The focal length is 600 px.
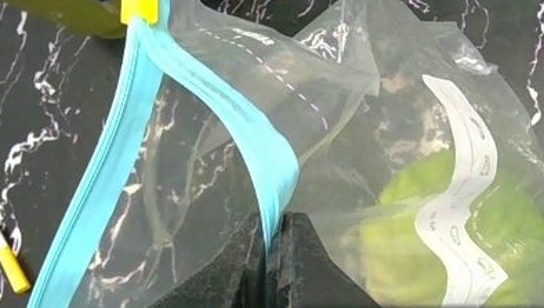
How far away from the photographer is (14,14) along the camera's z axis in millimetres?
580

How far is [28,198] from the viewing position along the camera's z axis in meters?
0.523

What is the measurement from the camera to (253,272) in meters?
0.113

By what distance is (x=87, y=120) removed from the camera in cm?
51.5

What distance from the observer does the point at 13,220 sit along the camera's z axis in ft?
1.721

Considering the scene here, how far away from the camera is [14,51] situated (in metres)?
0.568

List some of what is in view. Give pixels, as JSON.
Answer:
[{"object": "blue-teal zipper", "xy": [251, 126]}]

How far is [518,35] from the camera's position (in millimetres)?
380
